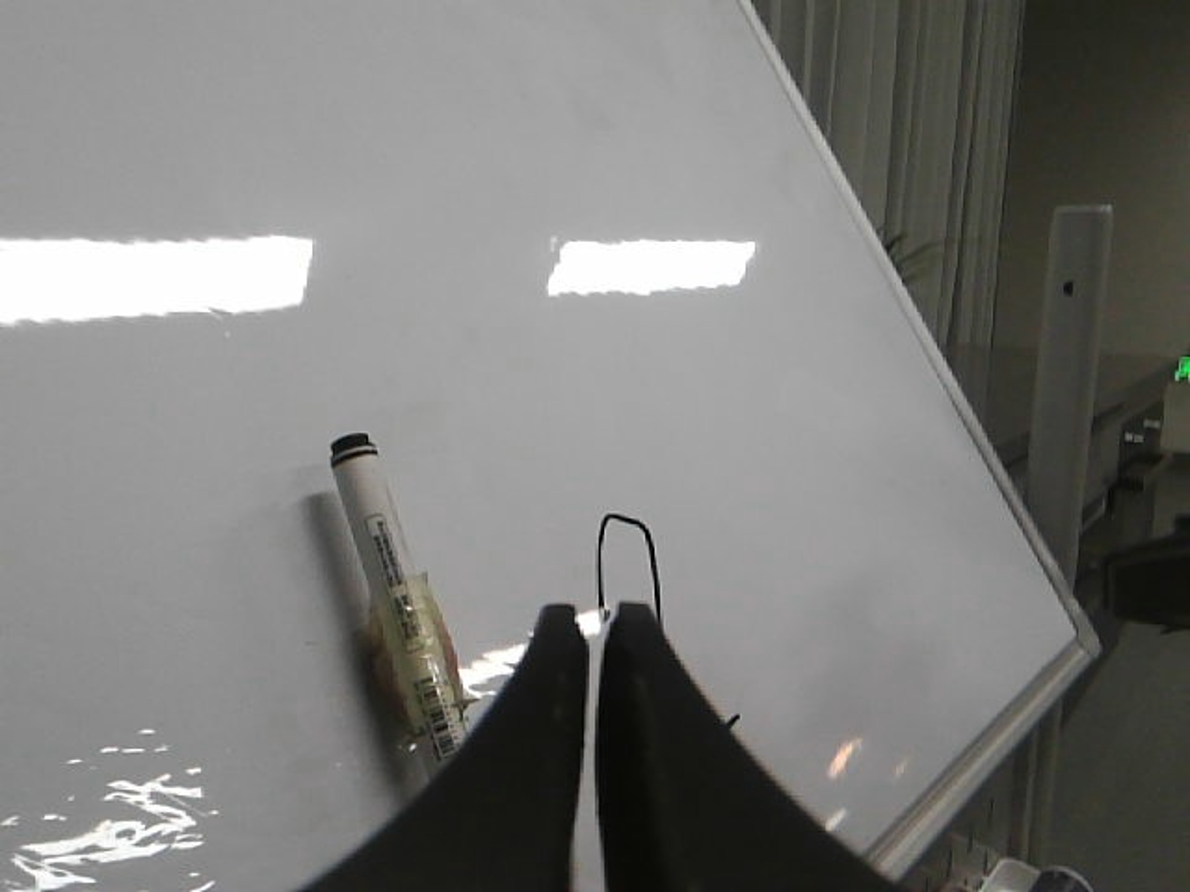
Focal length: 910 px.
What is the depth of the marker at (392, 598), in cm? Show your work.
Real size ≈ 1.7 cm
Endpoints: (372, 605), (427, 588)
Apparent size = sqrt((427 - 372)^2 + (605 - 588)^2) = 58 px
Distance from the camera = focal length * real size / apparent size = 910 * 1.7 / 58 = 26.7 cm
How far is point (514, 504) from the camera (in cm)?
35.2
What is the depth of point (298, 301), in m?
0.33
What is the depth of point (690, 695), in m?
0.09
